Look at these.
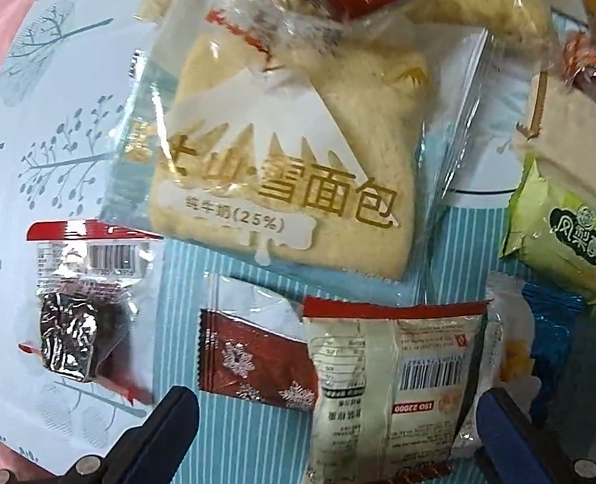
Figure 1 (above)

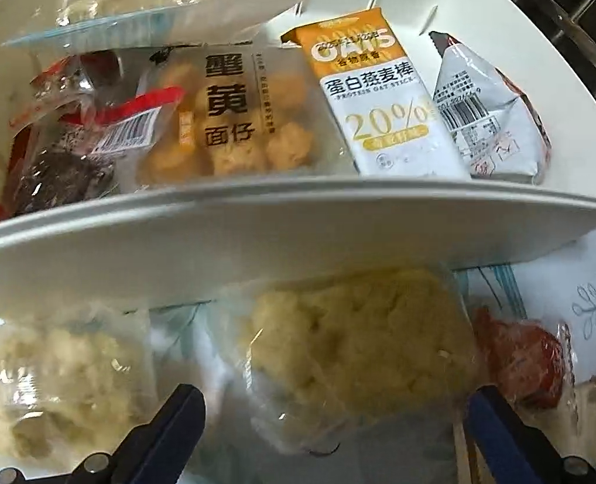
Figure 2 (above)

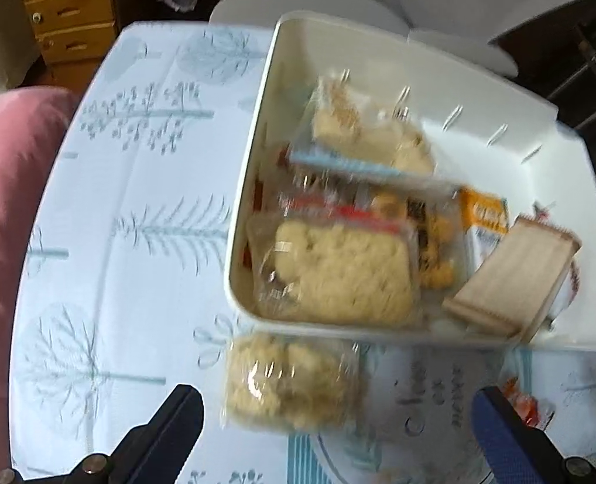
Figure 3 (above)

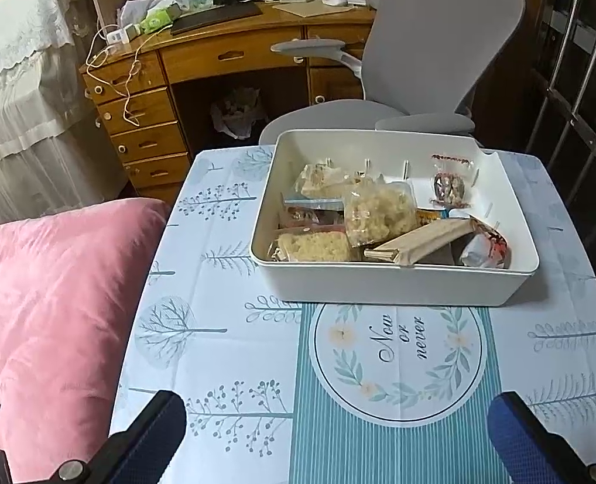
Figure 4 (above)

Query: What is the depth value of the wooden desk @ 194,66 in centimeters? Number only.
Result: 113.4
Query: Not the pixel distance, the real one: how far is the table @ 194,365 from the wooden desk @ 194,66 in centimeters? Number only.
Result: 109.2
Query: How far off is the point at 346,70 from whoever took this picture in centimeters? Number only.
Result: 113.3
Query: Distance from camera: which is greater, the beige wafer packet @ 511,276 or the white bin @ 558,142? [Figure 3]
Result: white bin
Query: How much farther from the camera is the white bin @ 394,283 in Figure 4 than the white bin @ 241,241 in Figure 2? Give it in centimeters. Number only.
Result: 28.5
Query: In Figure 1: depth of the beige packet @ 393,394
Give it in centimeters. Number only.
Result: 11.5
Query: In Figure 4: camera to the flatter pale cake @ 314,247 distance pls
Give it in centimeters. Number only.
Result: 39.9
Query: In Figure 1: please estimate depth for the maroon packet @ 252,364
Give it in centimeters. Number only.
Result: 14.7
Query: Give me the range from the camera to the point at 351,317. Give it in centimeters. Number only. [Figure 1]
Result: 12.0
